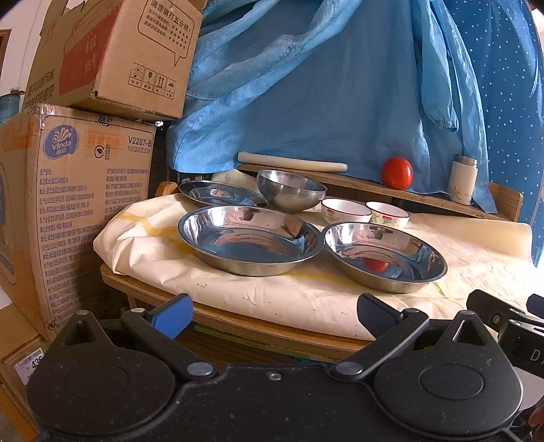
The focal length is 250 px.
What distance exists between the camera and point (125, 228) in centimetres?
24.2

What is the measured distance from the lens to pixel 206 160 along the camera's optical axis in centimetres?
44.9

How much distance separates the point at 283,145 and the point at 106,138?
1.217ft

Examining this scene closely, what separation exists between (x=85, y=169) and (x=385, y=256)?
382mm

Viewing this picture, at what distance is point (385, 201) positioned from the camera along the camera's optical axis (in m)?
0.50

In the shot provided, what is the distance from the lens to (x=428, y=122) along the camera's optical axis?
1.514 feet

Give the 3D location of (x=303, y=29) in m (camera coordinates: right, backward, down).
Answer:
(0.053, -0.344, -0.365)

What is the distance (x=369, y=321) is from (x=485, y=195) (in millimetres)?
592

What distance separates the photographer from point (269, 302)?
0.635 feet

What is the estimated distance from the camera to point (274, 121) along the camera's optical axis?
1.663ft

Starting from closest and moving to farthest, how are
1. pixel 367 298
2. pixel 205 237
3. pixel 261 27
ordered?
pixel 367 298, pixel 205 237, pixel 261 27

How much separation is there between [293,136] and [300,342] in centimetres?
45.1

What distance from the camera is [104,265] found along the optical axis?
0.732ft

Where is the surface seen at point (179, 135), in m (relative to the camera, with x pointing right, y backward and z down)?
(-0.150, -0.366, -0.157)

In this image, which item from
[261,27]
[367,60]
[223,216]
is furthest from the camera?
[367,60]

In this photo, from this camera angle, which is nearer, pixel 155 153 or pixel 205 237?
pixel 205 237

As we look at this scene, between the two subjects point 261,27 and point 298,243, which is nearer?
point 298,243

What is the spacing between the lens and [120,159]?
0.28m

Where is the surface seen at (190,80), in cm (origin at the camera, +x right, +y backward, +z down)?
(-13.2, -33.6, -24.4)

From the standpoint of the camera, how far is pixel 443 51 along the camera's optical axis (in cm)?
32.0

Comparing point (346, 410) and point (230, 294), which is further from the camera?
point (230, 294)

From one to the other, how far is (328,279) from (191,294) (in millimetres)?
133

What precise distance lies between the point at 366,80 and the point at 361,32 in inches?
5.08
